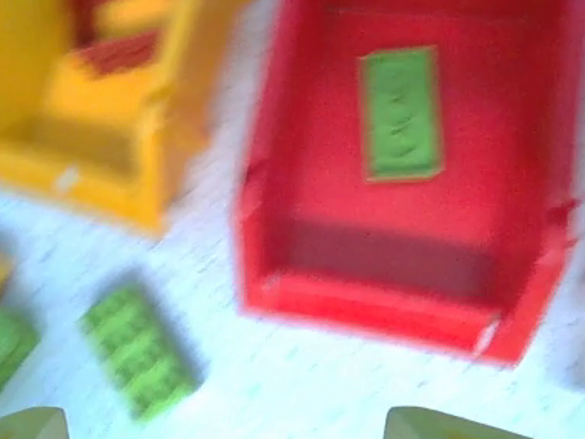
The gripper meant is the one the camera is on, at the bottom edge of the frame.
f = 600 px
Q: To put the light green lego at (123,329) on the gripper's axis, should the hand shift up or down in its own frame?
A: For pointing at the light green lego at (123,329), the required vertical shift in gripper coordinates is down.
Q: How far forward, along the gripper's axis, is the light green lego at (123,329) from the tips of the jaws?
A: In the gripper's forward direction, the gap from the tips to the light green lego at (123,329) measures 17.7cm.
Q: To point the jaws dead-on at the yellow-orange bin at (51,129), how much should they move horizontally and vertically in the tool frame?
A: The in-plane displacement from the gripper axis to the yellow-orange bin at (51,129) amounts to 9.9cm to the left and 3.9cm down.
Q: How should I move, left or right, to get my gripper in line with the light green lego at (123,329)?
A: From the hand's current position, the light green lego at (123,329) is to the left.
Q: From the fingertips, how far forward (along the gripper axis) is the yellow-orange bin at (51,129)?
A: The gripper's remaining advance to be level with the yellow-orange bin at (51,129) is 26.9cm.
